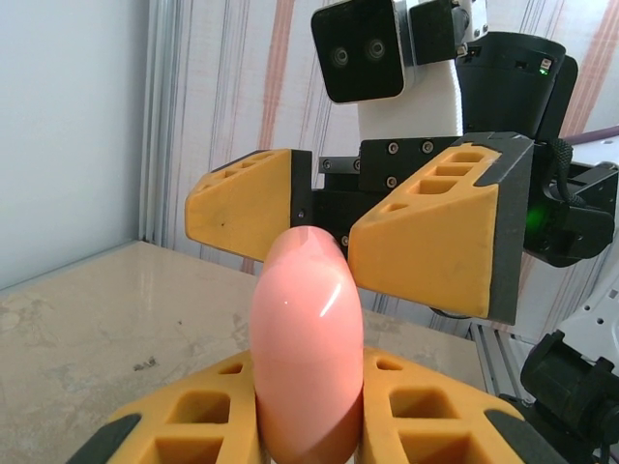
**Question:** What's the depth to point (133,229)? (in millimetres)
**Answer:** 936 millimetres

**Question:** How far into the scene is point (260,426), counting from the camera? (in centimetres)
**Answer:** 6.8 centimetres

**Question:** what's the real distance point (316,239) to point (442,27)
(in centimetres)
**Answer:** 11.7 centimetres

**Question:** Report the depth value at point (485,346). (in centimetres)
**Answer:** 66.1 centimetres

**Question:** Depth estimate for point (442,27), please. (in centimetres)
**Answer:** 14.9 centimetres

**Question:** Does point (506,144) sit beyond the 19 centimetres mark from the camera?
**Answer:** nope

